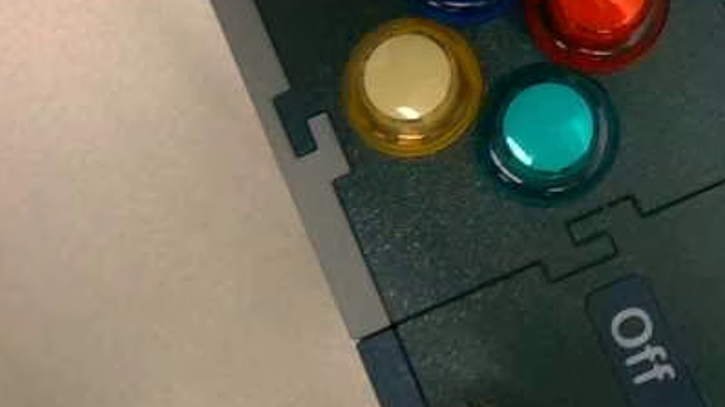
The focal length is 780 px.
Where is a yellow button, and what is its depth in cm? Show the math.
Position in the image: (413, 86)
Edge pixels: (342, 87), (483, 87)
Apparent size = 483 - 342 = 141 px
Real size ~ 3.3 cm
Distance = focal length * real size / apparent size = 780 * 3.3 / 141 = 18.3 cm
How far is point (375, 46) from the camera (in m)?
0.18
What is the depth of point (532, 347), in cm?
17.6
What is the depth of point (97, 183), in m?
0.28
